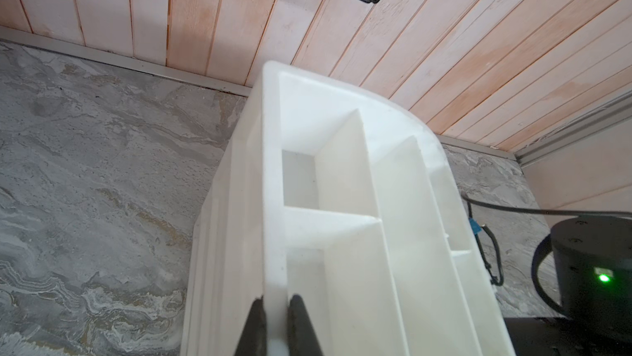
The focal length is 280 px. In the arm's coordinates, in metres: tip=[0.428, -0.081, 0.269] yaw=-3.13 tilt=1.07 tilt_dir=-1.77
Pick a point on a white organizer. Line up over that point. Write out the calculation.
White organizer: at (278, 234)
Going straight down, the gripper lands at: (194, 331)
Gap right in the picture ≈ -0.002 m
Gap up in the picture ≈ 0.023 m
Picture right, in the arm's axes = (cos(yaw), sin(yaw)) = (cos(-3.13), sin(-3.13)) = (-1.000, -0.012)
Picture up, in the arm's axes = (-sin(yaw), cos(yaw)) = (0.012, -1.000)
Move = gap right × picture right + gap up × picture up = -0.002 × (-1.000, -0.012) + 0.023 × (0.012, -1.000) = (0.002, -0.023) m
Goal = tip + move = (0.428, -0.081) + (0.002, -0.023) = (0.430, -0.104) m
Length of the move = √(0.002² + (-0.023)²) = 0.023 m
Already lined up (within 0.02 m)? 0.023 ≥ 0.02, so no
